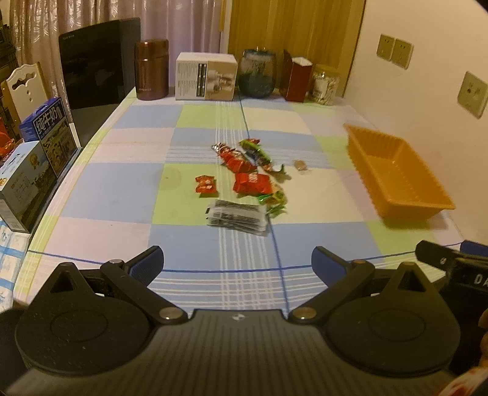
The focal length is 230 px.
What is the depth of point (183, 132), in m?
0.505
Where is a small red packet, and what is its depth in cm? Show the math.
Location: (248, 183)
Edge pixels: (234, 183), (270, 183)
Apparent span = 270 - 234 = 36 px
Physical span ~ 6.1 cm
Depth = focal length * physical span / apparent span = 230 * 6.1 / 36 = 39.0 cm
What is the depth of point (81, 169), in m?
0.382
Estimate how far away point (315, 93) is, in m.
0.723
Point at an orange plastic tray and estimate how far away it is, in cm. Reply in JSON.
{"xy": [402, 187], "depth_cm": 43.2}
